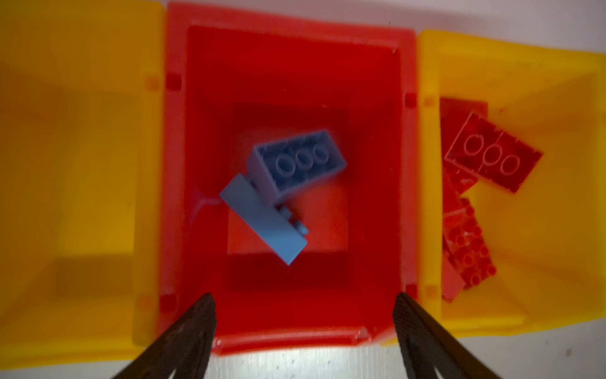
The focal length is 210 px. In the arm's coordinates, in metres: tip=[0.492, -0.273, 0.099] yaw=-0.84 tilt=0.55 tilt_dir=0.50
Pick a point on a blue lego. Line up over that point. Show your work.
Blue lego: pixel (291, 163)
Where the gripper would land: (289, 260)
Error right in the picture ≈ -0.004 m
Error up in the picture ≈ 0.065 m
Picture right, in the arm's axes = (cos(yaw), sin(yaw)) = (cos(-0.84), sin(-0.84)) = (0.667, -0.745)
Picture up, in the arm's axes = (-sin(yaw), cos(yaw)) = (0.745, 0.667)
Move = error right × picture right + error up × picture up = -0.004 × (0.667, -0.745) + 0.065 × (0.745, 0.667) = (0.046, 0.046) m
New position = tip + move = (0.492, -0.273) + (0.046, 0.046) = (0.538, -0.227) m
Distance to move = √(0.046² + 0.046²) = 0.065 m
Lined up already (within 0.02 m)? 0.065 ≥ 0.02, so no
